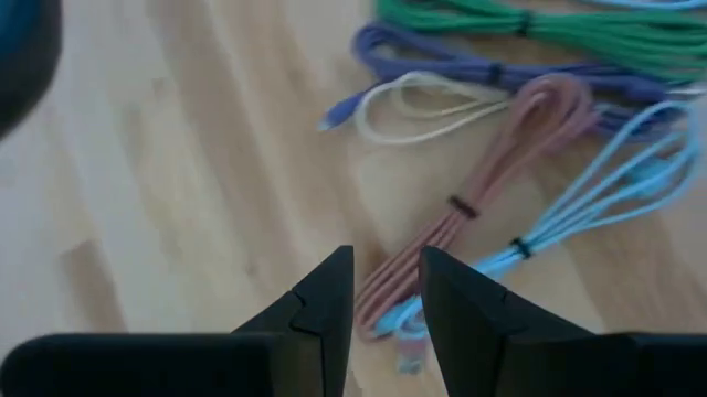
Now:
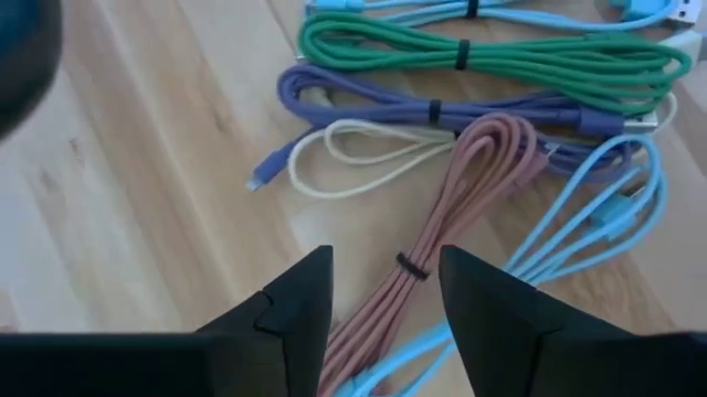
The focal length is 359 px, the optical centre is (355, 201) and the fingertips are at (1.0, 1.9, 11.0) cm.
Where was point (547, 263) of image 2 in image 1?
[582, 214]
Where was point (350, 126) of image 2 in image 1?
[419, 79]
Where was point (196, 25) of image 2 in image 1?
out of view
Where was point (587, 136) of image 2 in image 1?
[632, 101]
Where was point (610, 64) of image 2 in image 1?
[660, 37]
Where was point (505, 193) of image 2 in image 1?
[549, 150]
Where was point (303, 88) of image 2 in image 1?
[377, 44]
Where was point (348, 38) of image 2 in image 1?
[422, 1]
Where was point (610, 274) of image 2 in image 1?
[640, 229]
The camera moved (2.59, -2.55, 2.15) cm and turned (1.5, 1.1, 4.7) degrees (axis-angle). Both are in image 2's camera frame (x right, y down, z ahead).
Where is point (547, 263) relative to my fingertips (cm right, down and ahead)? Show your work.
Match in image 1: (582, 214)
Lens distortion: small
With the camera's turn undone = (582, 214) rotated by (-1.5, -1.1, -4.7) degrees = (573, 205)
Shift in y = 205 − 263 = -58 px
Pixels from centre = 205 − 201 = 4 px
Depth = (focal length × move down − pixels from centre × move ahead) / shift = (359 × (-2.55) − 4 × 2.15) / (-58) = (-915.45 − 8.6) / (-58) = -924.05 / (-58) = 15.9 cm
Right of the camera = (x − centre x) × depth / focal length = (547 − 355) × 15.9 / 359 = 8.5 cm
Down from the camera = (y − centre y) × depth / focal length = (263 − 201) × 15.9 / 359 = 2.7 cm
Offset = (right, down, depth) − fingertips = (8.5, 2.7, 15.9) − (1.0, 1.9, 11.0) = (7.5, 0.8, 4.9) cm
Between the fingers? no
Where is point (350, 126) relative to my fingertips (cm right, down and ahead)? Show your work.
Match in image 1: (419, 79)
Lens distortion: small
With the camera's turn undone = (419, 79) rotated by (-1.5, -1.1, -4.7) degrees = (402, 85)
Shift in x = 402 − 350 = 52 px
Pixels from centre = 402 − 355 = 47 px
Depth = (focal length × move right − pixels from centre × move ahead) / shift = (359 × 2.59 − 47 × 2.15) / 52 = (929.81 − 101.05) / 52 = 828.76 / 52 = 15.9 cm
Right of the camera = (x − centre x) × depth / focal length = (350 − 355) × 15.9 / 359 = -0.2 cm
Down from the camera = (y − centre y) × depth / focal length = (126 − 201) × 15.9 / 359 = -3.3 cm
Offset = (right, down, depth) − fingertips = (-0.2, -3.3, 15.9) − (1.0, 1.9, 11.0) = (-1.2, -5.2, 4.9) cm
Between the fingers? no
